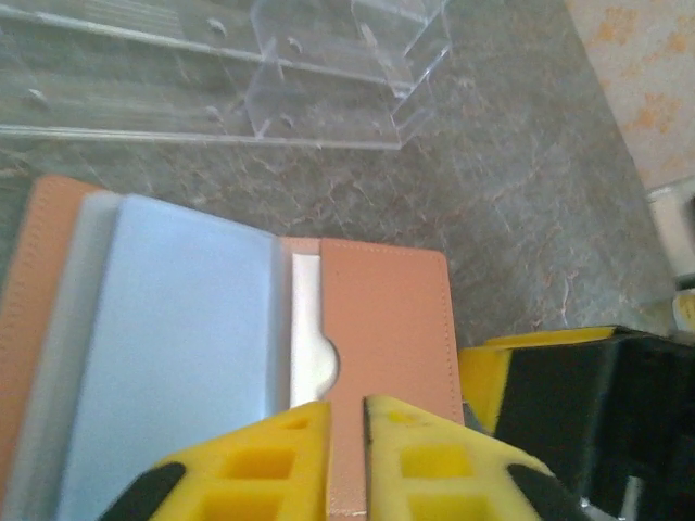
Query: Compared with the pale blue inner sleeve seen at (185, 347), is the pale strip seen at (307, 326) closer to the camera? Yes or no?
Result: No
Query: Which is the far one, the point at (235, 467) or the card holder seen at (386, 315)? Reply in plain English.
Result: Of the point at (235, 467) and the card holder seen at (386, 315), the camera is farther from the card holder seen at (386, 315).
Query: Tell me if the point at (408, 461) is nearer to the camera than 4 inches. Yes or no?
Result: Yes
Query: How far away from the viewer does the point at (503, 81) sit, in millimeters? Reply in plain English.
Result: The estimated depth of the point at (503, 81) from the camera is 376 millimeters.
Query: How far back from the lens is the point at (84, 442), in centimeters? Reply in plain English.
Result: The z-distance from the camera to the point at (84, 442) is 11.3 centimeters.
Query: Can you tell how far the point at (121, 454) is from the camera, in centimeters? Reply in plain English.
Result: In this image, the depth of the point at (121, 454) is roughly 11.7 centimeters.
